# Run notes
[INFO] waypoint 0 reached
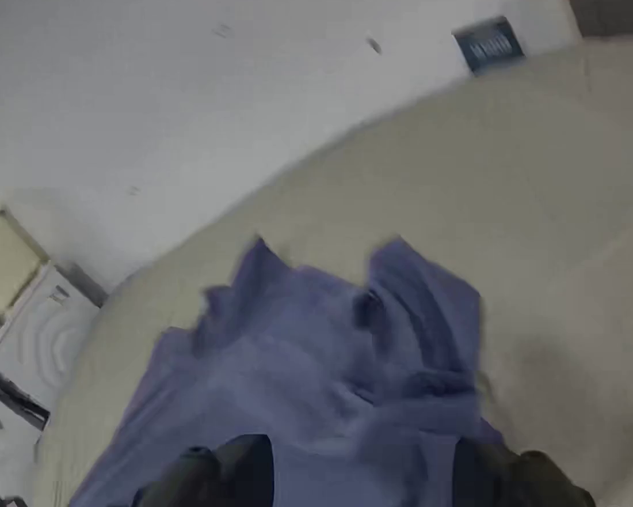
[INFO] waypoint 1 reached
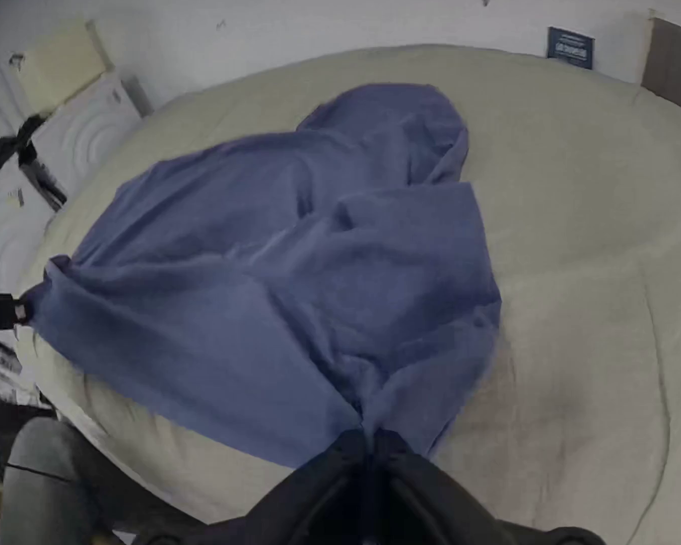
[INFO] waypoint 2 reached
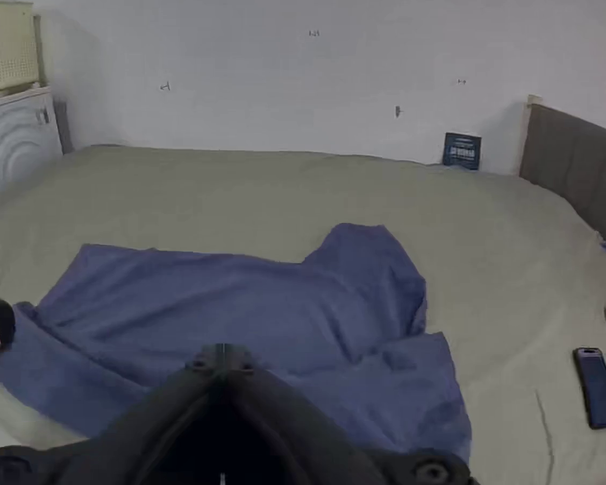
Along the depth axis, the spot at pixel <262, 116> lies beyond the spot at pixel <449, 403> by 0.862m.
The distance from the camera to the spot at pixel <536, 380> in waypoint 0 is 0.180m.
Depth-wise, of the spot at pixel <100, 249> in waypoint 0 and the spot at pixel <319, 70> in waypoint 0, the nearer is the spot at pixel <319, 70> in waypoint 0.
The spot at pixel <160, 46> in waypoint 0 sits 0.834m from the camera.
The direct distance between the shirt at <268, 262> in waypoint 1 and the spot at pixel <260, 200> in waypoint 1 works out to 0.088m.
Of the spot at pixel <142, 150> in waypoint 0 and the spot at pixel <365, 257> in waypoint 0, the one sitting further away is the spot at pixel <142, 150> in waypoint 0.
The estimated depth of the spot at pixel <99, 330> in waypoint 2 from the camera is 0.343m.
